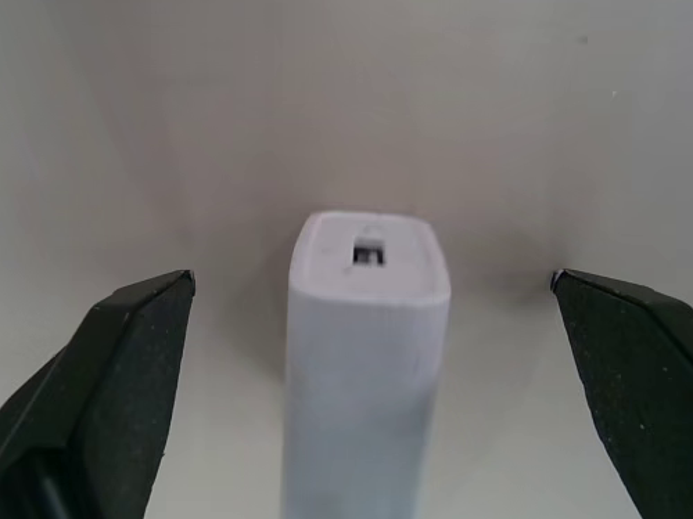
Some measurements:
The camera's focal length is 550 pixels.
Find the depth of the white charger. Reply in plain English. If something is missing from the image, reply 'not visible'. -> It's 82 millimeters away.
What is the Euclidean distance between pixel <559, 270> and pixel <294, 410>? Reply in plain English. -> The distance is about 56 millimeters.
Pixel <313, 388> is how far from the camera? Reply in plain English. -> That's 82 millimeters.
